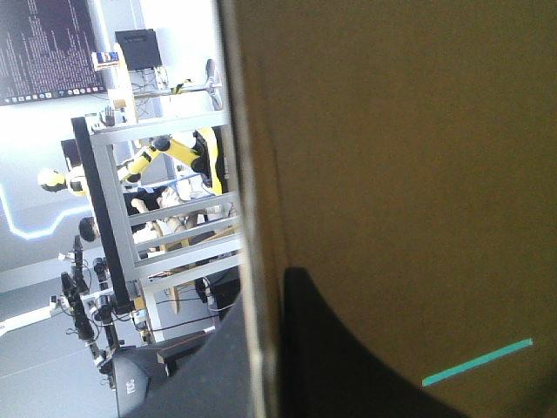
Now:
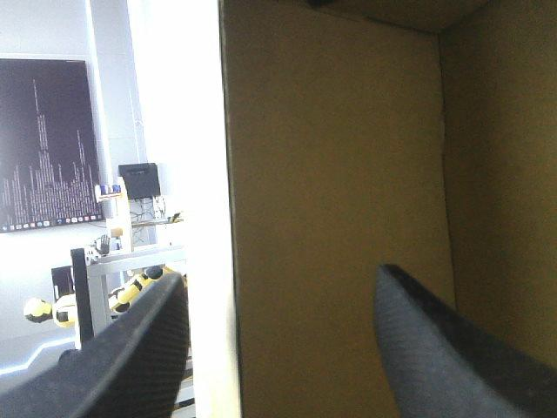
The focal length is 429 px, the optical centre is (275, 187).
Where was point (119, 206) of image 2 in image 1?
[120, 76]
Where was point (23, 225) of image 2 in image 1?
[25, 98]
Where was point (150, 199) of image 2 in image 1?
[151, 70]
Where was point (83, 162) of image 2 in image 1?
[77, 28]
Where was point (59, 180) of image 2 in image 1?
[55, 49]
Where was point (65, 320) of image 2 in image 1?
[79, 189]
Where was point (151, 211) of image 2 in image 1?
[154, 82]
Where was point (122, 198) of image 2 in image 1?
[121, 66]
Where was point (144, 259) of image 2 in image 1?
[150, 128]
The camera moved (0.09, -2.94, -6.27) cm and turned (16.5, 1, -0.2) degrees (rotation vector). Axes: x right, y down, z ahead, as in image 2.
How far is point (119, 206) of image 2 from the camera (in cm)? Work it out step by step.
In image 1: (120, 76)
Lens distortion: small
Corrected for the turn = (120, 76) rotated by (-16.5, -1, 0.2) degrees = (117, 201)
Shift in y = 201 - 206 = -5 px, too small to triangulate
Depth ~ 380.0 cm
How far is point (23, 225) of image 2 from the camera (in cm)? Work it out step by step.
In image 1: (25, 98)
Lens distortion: small
Corrected for the turn = (25, 98) rotated by (-16.5, -1, 0.2) degrees = (20, 222)
Shift in x = 20 - 23 = -3 px, too small to triangulate
Depth ~ 421.5 cm
